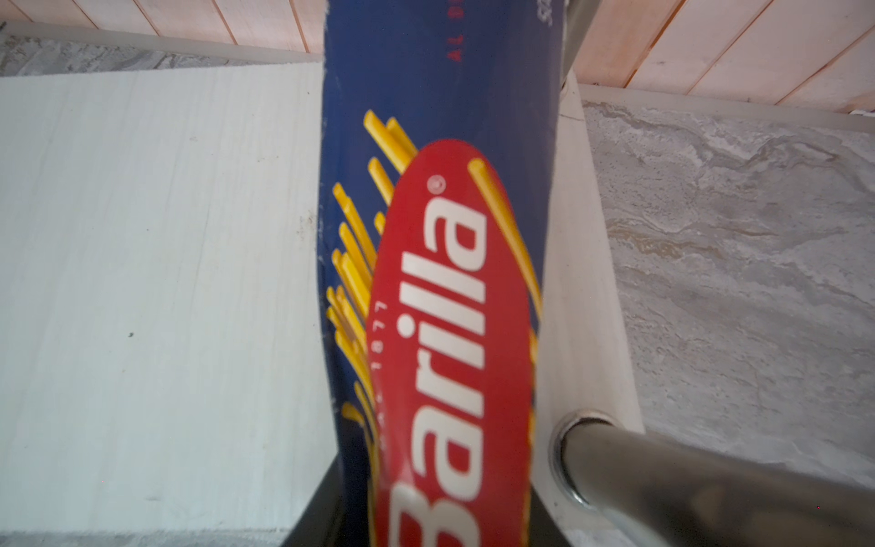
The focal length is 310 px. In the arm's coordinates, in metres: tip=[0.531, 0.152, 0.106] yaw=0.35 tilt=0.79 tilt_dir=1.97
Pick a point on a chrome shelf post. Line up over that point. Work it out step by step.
Chrome shelf post: at (615, 464)
Going straight down, the gripper lands at: (412, 442)
Offset right in the image ≈ 0.055 m
Offset up in the image ≈ -0.004 m
Image right, in the arm's axes = (cos(yaw), sin(yaw)) = (cos(0.35), sin(0.35)) = (0.939, 0.343)
Image up, in the arm's axes = (-sin(yaw), cos(yaw)) = (-0.343, 0.939)
Move = offset right × image right + offset up × image up = 0.055 × (0.939, 0.343) + (-0.004) × (-0.343, 0.939) = (0.053, 0.015) m
Goal = tip + move = (0.531, 0.152) + (0.053, 0.015) = (0.584, 0.167) m
Distance to move = √(0.053² + 0.015²) = 0.055 m
Lined up before moving (within 0.02 m)? 0.055 ≥ 0.02, so no
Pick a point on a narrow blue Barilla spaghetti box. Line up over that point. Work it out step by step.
Narrow blue Barilla spaghetti box: at (440, 236)
Going straight down, the gripper lands at: (412, 442)
Offset right in the image ≈ 0.007 m
Offset up in the image ≈ 0.041 m
Image right, in the arm's axes = (cos(yaw), sin(yaw)) = (cos(0.35), sin(0.35)) = (0.939, 0.343)
Image up, in the arm's axes = (-sin(yaw), cos(yaw)) = (-0.343, 0.939)
Move = offset right × image right + offset up × image up = 0.007 × (0.939, 0.343) + 0.041 × (-0.343, 0.939) = (-0.007, 0.041) m
Goal = tip + move = (0.531, 0.152) + (-0.007, 0.041) = (0.524, 0.193) m
Distance to move = √((-0.007)² + 0.041²) = 0.042 m
Lined up before moving (within 0.02 m)? 0.042 ≥ 0.02, so no
